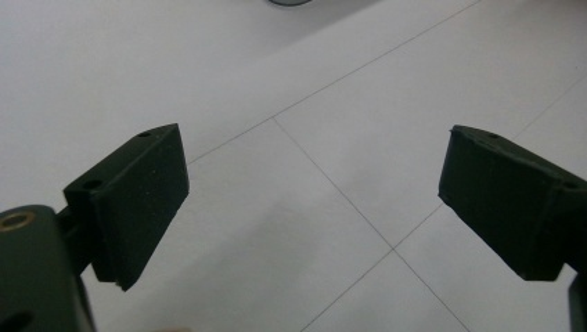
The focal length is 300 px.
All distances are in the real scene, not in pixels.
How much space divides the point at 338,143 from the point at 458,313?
0.094m

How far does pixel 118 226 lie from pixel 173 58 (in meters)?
0.151

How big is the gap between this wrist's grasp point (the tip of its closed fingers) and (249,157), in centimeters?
5.5

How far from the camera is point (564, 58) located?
8.23 inches

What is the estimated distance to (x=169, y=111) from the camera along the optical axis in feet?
0.551

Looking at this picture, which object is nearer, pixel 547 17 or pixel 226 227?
pixel 226 227

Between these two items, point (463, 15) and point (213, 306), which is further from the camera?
point (463, 15)

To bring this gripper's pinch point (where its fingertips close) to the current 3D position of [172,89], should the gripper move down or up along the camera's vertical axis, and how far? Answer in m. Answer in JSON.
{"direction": "up", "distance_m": 0.041}

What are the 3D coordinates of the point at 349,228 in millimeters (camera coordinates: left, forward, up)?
(-26, 139, -29)

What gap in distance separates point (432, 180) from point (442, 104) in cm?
5.6

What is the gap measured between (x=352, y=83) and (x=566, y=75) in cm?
14.9

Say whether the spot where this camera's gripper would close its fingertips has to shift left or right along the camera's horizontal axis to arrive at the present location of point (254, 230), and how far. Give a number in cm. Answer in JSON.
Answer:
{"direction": "left", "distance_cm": 2.3}

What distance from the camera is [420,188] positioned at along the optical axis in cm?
15.1

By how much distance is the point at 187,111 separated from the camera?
0.169 m

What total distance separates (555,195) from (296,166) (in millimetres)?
107

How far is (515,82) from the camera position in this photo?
0.195m

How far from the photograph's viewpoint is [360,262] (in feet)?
0.431

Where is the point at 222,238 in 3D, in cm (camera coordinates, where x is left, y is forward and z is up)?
(3.2, 13.3, -3.2)

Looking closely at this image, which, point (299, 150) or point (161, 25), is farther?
point (161, 25)

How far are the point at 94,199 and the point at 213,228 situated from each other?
0.249ft

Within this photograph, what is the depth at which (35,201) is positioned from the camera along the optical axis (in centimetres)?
13.8

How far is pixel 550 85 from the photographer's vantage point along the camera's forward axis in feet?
0.640

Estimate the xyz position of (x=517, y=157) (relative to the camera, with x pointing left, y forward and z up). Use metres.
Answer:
(-0.052, 0.069, 0.002)

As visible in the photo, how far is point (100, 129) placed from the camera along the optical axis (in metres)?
0.159

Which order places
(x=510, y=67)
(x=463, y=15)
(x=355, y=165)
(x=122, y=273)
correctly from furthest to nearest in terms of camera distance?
1. (x=463, y=15)
2. (x=510, y=67)
3. (x=355, y=165)
4. (x=122, y=273)

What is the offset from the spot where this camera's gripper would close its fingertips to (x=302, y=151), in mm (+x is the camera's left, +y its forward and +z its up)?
(0, 52, 3)

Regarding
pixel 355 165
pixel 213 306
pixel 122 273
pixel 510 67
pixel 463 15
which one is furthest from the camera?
pixel 463 15
